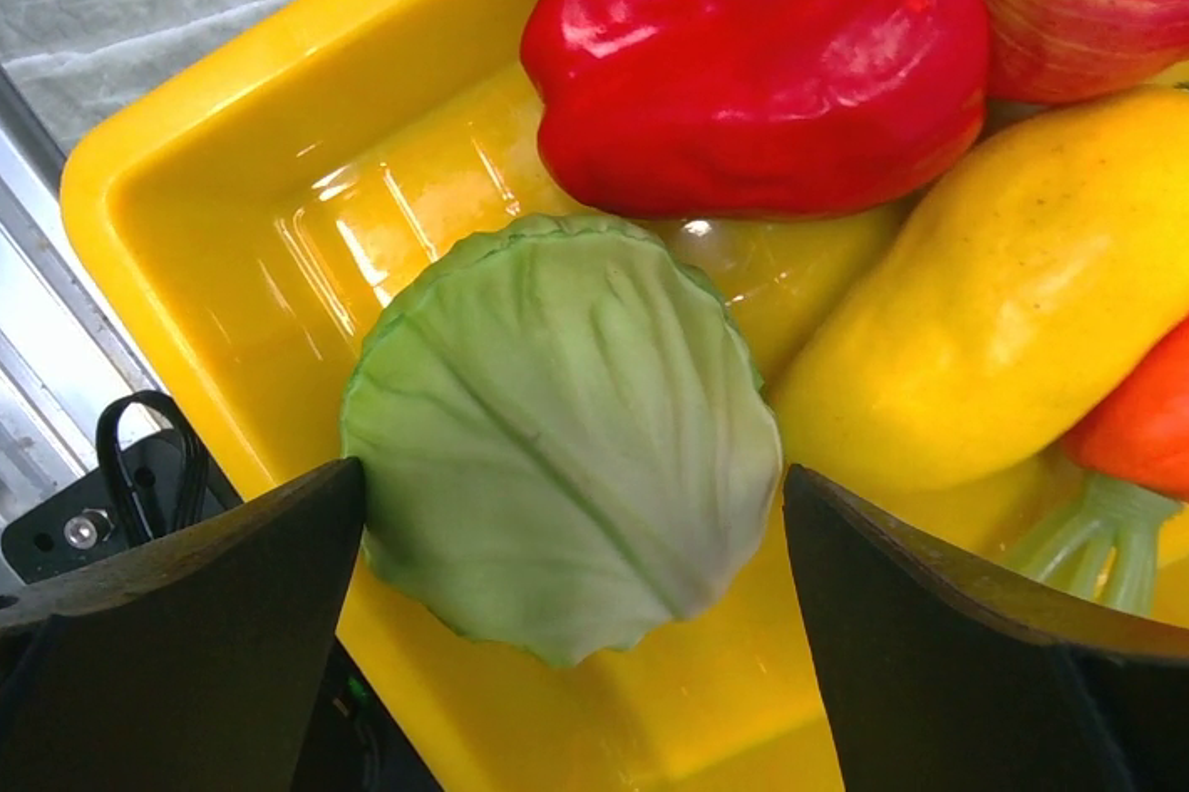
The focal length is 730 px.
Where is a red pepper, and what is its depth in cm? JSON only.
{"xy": [749, 101], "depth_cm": 13.2}
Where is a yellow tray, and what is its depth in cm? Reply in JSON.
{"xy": [272, 190], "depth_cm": 18.3}
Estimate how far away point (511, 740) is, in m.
0.186
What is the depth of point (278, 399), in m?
0.166
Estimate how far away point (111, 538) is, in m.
0.216
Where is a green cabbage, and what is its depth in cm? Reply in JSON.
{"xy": [558, 422], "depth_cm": 13.4}
